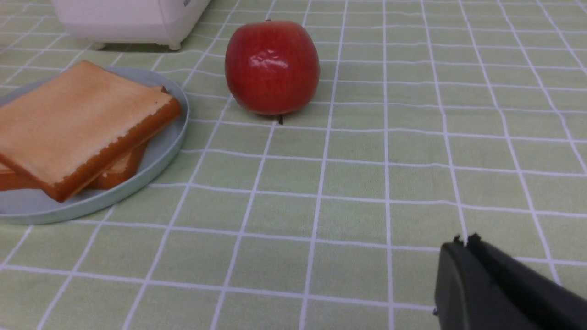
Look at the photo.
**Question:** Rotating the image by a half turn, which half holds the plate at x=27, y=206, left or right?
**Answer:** Right.

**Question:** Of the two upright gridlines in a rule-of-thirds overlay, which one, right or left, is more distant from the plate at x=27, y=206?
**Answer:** Right.

